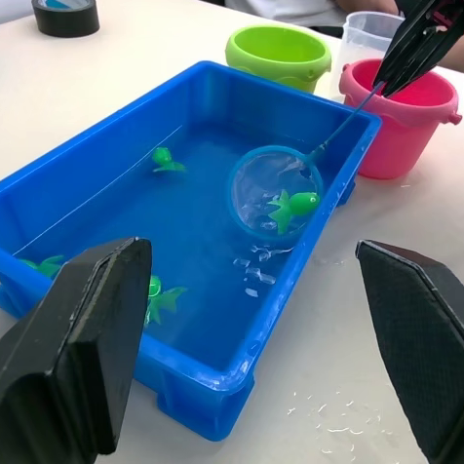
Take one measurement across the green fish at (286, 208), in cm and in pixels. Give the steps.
Physical size ≈ 3.3 cm
Opposite edges: (273, 219), (308, 192)
Size in the image = sqrt((308 - 273)^2 + (219 - 192)^2) = 44 px
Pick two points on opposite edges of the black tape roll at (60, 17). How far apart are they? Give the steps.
Physical size ≈ 8.6 cm
Opposite edges: (35, 17), (97, 17)
Size in the image = 97 - 35 = 62 px
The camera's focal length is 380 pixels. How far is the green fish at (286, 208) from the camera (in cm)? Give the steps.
Distance from the camera = focal length * physical size / size in the image = 380 * 3.3 / 44 = 28.5 cm
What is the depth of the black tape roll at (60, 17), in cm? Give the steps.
Distance from the camera = focal length * physical size / size in the image = 380 * 8.6 / 62 = 52.7 cm
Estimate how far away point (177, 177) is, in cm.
33.1
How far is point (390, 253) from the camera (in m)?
0.083
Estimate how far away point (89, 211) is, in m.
0.283
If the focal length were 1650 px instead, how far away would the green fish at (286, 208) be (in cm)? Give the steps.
Distance from the camera = focal length * physical size / size in the image = 1650 * 3.3 / 44 = 123.8 cm
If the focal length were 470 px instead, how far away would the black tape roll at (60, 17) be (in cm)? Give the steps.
Distance from the camera = focal length * physical size / size in the image = 470 * 8.6 / 62 = 65.2 cm
